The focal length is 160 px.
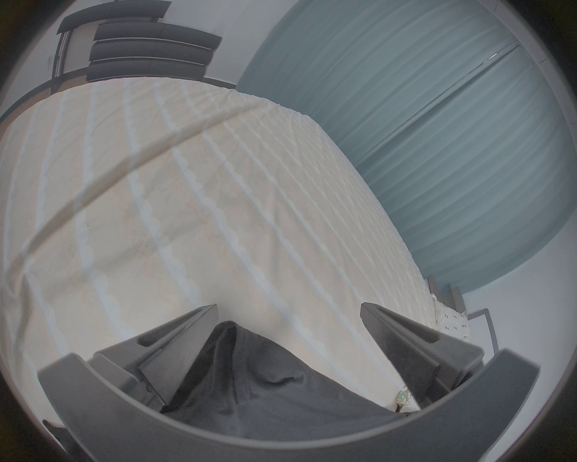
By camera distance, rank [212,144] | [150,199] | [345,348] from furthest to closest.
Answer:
[212,144] → [345,348] → [150,199]

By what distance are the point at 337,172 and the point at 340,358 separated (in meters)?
0.618

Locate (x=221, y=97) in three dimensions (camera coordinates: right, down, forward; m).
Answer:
(-0.190, -0.381, 0.342)

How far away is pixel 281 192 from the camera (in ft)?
1.006

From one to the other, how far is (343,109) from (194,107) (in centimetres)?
125.1

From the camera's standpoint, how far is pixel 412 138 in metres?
0.845

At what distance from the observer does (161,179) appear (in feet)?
0.547

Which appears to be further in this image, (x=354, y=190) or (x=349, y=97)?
(x=349, y=97)

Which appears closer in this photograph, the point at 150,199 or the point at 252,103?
the point at 150,199

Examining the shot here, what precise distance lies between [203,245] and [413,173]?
54.48 inches

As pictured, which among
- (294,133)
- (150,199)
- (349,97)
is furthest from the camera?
(349,97)

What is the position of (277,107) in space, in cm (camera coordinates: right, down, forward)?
(-4.4, -55.1, 58.9)

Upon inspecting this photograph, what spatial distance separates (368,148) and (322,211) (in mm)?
1073

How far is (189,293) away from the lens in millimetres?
136

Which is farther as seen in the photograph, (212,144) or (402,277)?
(402,277)

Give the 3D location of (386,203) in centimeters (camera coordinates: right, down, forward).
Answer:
(81.9, -22.2, 115.2)

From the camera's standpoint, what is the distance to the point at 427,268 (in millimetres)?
1128

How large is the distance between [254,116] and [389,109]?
1.113 metres

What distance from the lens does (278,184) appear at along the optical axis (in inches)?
12.40

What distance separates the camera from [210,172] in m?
0.222

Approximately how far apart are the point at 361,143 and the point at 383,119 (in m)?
0.260

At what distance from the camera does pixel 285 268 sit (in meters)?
0.226

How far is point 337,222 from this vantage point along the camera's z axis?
393 millimetres
